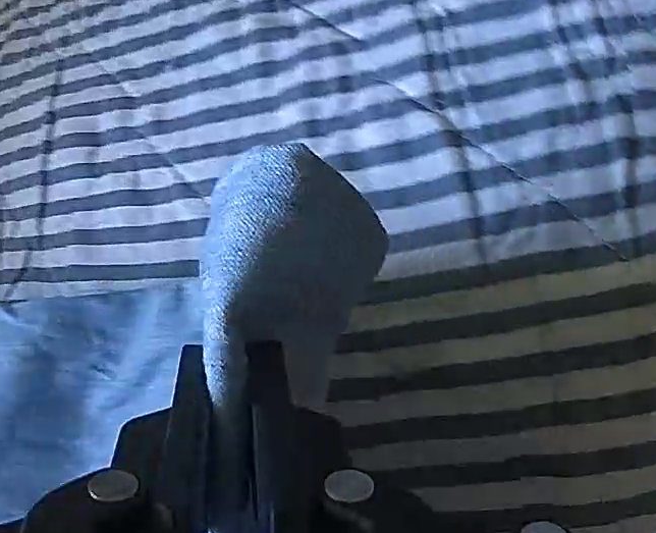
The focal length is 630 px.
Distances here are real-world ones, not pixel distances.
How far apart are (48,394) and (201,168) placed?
0.487 ft

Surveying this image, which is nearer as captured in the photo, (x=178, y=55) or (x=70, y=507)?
(x=70, y=507)

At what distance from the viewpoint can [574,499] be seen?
0.773ft

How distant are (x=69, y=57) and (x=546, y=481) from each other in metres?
0.41

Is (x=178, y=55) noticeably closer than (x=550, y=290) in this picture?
No

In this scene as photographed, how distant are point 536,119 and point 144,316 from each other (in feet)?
0.69

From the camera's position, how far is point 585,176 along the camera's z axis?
0.27 metres

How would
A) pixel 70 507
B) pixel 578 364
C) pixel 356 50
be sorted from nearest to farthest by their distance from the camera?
pixel 70 507, pixel 578 364, pixel 356 50

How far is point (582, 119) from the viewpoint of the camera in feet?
0.90

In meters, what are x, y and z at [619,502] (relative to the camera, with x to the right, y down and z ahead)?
(0.122, 0.098, 0.229)

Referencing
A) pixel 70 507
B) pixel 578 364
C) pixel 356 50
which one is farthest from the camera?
pixel 356 50

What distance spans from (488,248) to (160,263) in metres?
0.17

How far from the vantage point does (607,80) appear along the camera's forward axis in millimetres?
273

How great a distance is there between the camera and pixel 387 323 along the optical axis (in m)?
0.28

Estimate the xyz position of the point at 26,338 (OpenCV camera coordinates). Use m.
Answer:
(-0.156, 0.041, 0.305)

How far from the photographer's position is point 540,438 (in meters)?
0.25

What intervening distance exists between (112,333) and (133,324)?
0.041 ft

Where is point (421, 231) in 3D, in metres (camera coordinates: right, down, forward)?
(0.043, -0.015, 0.287)

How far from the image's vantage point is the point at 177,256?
328 mm

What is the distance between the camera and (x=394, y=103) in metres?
0.31

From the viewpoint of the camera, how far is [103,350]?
0.996ft

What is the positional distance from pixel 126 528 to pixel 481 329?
0.697 feet

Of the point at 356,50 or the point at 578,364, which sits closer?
the point at 578,364
